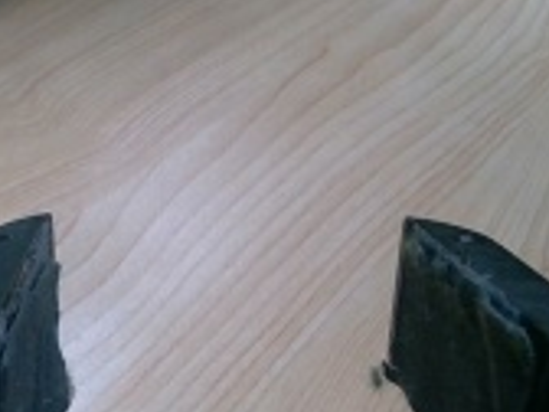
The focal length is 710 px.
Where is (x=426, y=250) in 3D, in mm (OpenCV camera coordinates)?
(20, 6, 100)

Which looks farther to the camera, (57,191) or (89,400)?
(57,191)

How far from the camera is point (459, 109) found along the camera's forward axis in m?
0.342

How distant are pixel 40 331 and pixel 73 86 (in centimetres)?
17.8

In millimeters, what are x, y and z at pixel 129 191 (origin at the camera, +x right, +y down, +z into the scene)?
(-49, -5, 234)

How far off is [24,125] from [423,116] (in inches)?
6.93

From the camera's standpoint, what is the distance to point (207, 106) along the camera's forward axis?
0.274 metres

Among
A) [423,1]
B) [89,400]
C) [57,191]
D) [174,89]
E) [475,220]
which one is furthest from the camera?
[423,1]

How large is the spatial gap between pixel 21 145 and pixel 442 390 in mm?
173

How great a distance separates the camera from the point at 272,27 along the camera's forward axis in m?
0.321

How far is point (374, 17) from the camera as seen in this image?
35.9 centimetres

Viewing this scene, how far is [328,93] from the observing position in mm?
309

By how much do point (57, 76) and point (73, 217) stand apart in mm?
61

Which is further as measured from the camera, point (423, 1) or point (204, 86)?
point (423, 1)

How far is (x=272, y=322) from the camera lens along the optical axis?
0.228 m

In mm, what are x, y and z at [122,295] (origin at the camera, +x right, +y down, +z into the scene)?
(-46, 27, 209)

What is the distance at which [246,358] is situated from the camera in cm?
21.6

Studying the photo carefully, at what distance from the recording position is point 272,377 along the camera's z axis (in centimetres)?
21.6

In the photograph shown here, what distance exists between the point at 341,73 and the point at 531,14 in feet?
0.524

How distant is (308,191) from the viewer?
27.0 centimetres

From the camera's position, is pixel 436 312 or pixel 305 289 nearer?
pixel 436 312

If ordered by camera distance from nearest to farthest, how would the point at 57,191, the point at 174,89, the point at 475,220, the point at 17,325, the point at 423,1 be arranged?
1. the point at 17,325
2. the point at 57,191
3. the point at 174,89
4. the point at 475,220
5. the point at 423,1

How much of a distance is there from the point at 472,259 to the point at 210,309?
0.449ft
